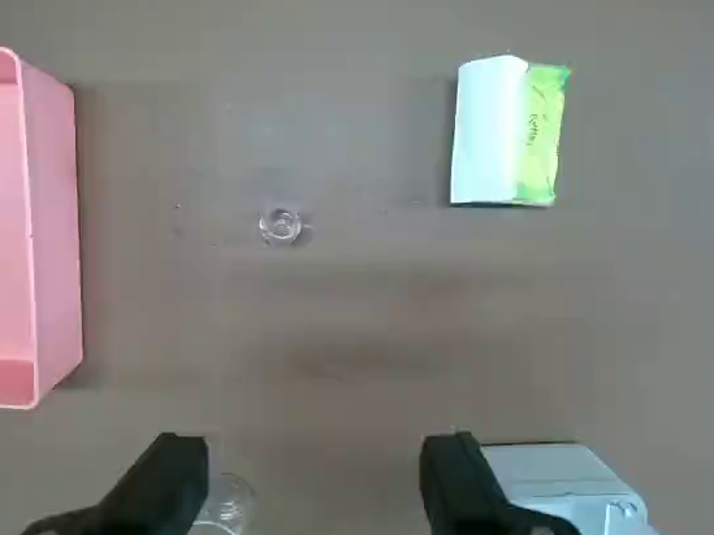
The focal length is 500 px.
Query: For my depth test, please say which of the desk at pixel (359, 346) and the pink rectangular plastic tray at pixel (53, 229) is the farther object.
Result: the desk
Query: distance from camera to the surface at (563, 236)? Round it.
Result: about 22 inches
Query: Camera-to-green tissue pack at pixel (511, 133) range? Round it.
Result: about 18 inches
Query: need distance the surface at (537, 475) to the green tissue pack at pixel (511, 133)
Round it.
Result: about 14 inches
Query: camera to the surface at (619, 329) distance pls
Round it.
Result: about 22 inches
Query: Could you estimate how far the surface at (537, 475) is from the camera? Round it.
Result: about 21 inches
